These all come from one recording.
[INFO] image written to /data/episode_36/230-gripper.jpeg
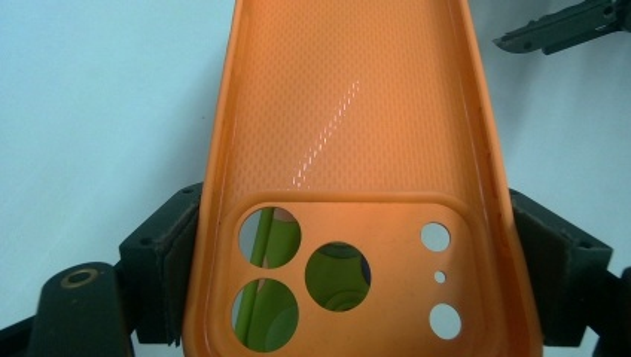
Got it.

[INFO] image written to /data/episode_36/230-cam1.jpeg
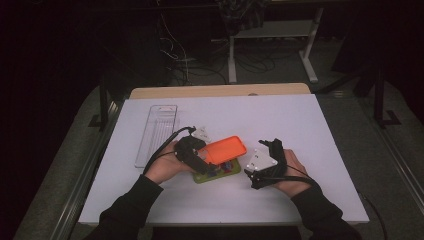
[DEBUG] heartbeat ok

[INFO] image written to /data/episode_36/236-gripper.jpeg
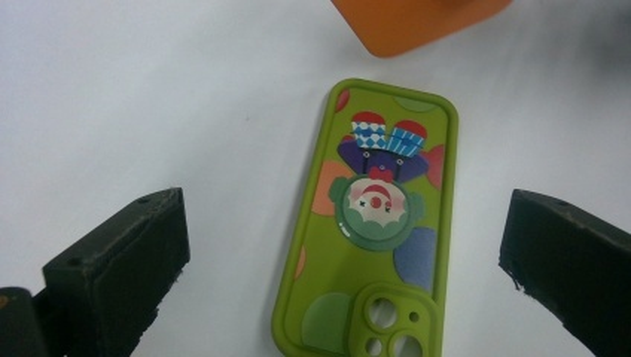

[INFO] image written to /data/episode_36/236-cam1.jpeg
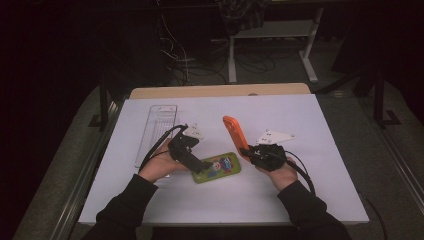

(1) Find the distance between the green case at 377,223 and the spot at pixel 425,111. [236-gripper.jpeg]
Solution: 7.3 cm.
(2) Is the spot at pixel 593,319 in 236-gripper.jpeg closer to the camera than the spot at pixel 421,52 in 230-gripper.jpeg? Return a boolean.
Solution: True
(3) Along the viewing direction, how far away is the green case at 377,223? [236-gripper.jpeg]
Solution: 16.1 cm.
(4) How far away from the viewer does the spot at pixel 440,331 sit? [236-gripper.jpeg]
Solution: 14.3 cm.
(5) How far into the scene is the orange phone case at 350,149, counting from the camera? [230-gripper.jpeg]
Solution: 8.3 cm.
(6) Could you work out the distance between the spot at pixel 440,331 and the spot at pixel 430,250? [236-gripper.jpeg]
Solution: 3.6 cm.
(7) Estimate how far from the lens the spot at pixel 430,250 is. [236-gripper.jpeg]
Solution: 15.6 cm.
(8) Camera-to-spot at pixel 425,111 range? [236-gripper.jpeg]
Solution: 18.5 cm.
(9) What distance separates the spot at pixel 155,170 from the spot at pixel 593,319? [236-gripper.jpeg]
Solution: 19.0 cm.
